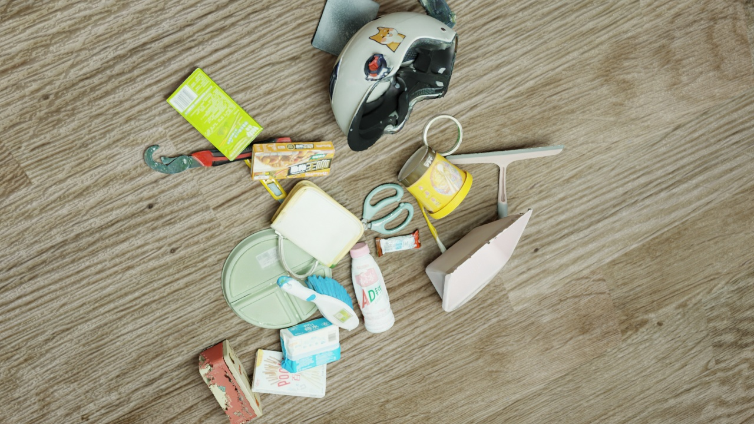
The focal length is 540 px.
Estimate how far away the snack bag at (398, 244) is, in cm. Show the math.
Endpoints: (376, 247), (419, 238)
Real size ≈ 9.6 cm
Size in the image = √((419 - 376)² + (247 - 238)²) = 44 px
Distance from the camera = focal length · real size / size in the image = 540 · 9.6 / 44 = 117.8 cm
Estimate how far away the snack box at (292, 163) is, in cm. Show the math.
Endpoints: (252, 161), (333, 157)
Real size ≈ 15.6 cm
Size in the image = √((333 - 252)² + (161 - 157)²) = 81 px
Distance from the camera = focal length · real size / size in the image = 540 · 15.6 / 81 = 104.0 cm
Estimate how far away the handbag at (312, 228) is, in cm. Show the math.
Endpoints: (284, 200), (351, 247)
Real size ≈ 16.6 cm
Size in the image = √((351 - 284)² + (247 - 200)²) = 82 px
Distance from the camera = focal length · real size / size in the image = 540 · 16.6 / 82 = 109.3 cm
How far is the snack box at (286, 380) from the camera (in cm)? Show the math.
Endpoints: (254, 370), (326, 378)
Real size ≈ 15.8 cm
Size in the image = √((326 - 254)² + (378 - 370)²) = 72 px
Distance from the camera = focal length · real size / size in the image = 540 · 15.8 / 72 = 118.5 cm
